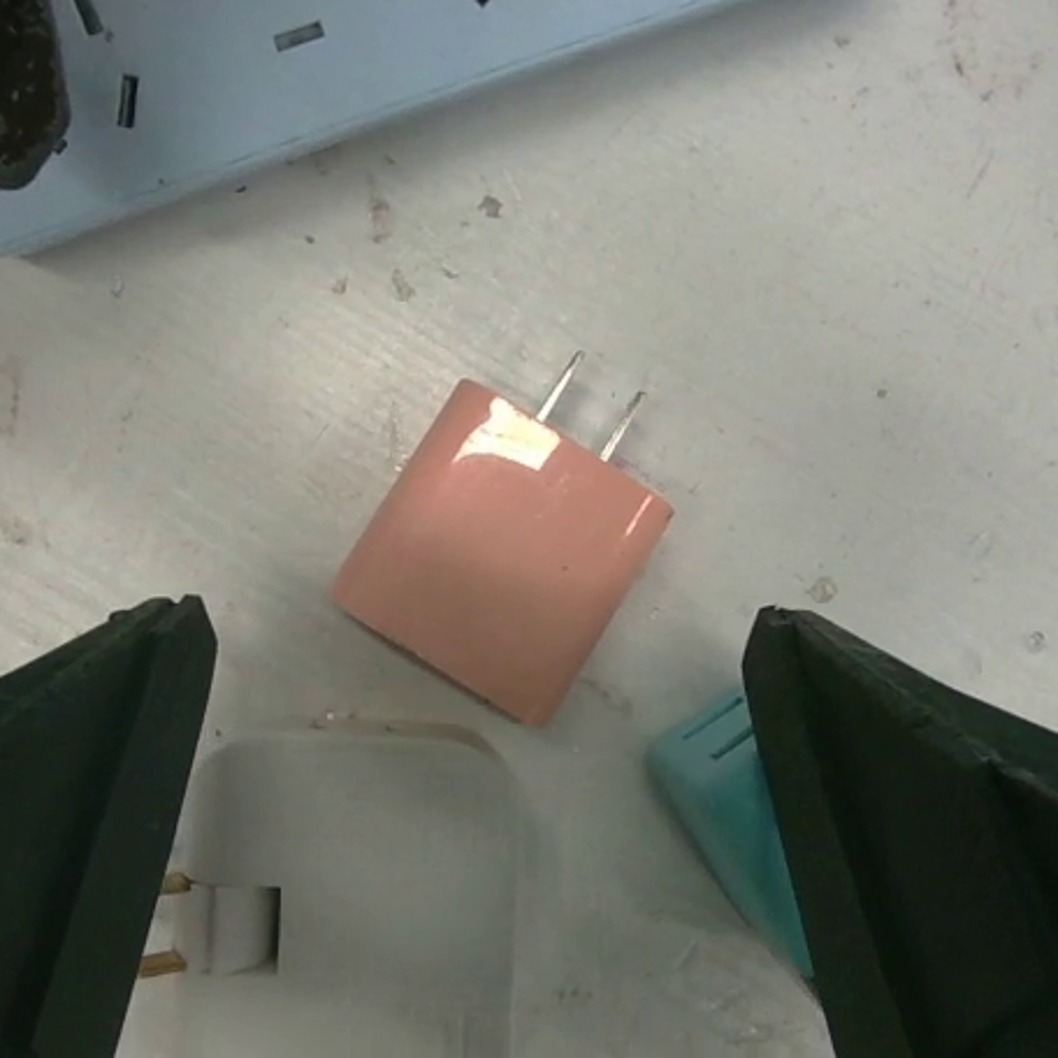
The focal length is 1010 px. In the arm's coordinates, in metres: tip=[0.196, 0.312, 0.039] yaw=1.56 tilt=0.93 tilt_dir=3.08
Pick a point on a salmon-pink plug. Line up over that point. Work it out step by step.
Salmon-pink plug: pixel (504, 548)
Going straight down, the gripper lands at: (472, 619)
Gap right in the picture ~ 0.005 m
Gap up in the picture ~ 0.011 m
Picture right, in the arm's axes = (cos(yaw), sin(yaw)) = (cos(1.56), sin(1.56)) = (0.011, 1.000)
Picture up, in the arm's axes = (-sin(yaw), cos(yaw)) = (-1.000, 0.011)
Move = gap right * picture right + gap up * picture up = 0.005 * (0.011, 1.000) + 0.011 * (-1.000, 0.011) = (-0.011, 0.005) m
Goal = tip + move = (0.196, 0.312) + (-0.011, 0.005) = (0.185, 0.317) m
Length of the move = sqrt((-0.011)**2 + 0.005**2) = 0.012 m
Lined up before the move (within 0.02 m)? 0.012 < 0.02, so yes
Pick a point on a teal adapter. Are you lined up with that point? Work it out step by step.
Teal adapter: pixel (729, 806)
Going straight down, the gripper lands at: (472, 619)
Gap right in the picture ~ 0.036 m
Gap up in the picture ~ -0.027 m
Picture right, in the arm's axes = (cos(yaw), sin(yaw)) = (cos(1.56), sin(1.56)) = (0.011, 1.000)
Picture up, in the arm's axes = (-sin(yaw), cos(yaw)) = (-1.000, 0.011)
Move = gap right * picture right + gap up * picture up = 0.036 * (0.011, 1.000) + (-0.027) * (-1.000, 0.011) = (0.027, 0.036) m
Goal = tip + move = (0.196, 0.312) + (0.027, 0.036) = (0.223, 0.348) m
Length of the move = sqrt(0.027**2 + 0.036**2) = 0.045 m
Lined up (within 0.02 m)? 0.045 >= 0.02, so no
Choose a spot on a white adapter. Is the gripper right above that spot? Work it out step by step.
White adapter: pixel (367, 875)
Going straight down, the gripper lands at: (472, 619)
Gap right in the picture ~ -0.018 m
Gap up in the picture ~ -0.047 m
Picture right, in the arm's axes = (cos(yaw), sin(yaw)) = (cos(1.56), sin(1.56)) = (0.011, 1.000)
Picture up, in the arm's axes = (-sin(yaw), cos(yaw)) = (-1.000, 0.011)
Move = gap right * picture right + gap up * picture up = -0.018 * (0.011, 1.000) + (-0.047) * (-1.000, 0.011) = (0.047, -0.019) m
Goal = tip + move = (0.196, 0.312) + (0.047, -0.019) = (0.243, 0.293) m
Length of the move = sqrt(0.047**2 + (-0.019)**2) = 0.051 m
Lined up (within 0.02 m)? 0.051 >= 0.02, so no
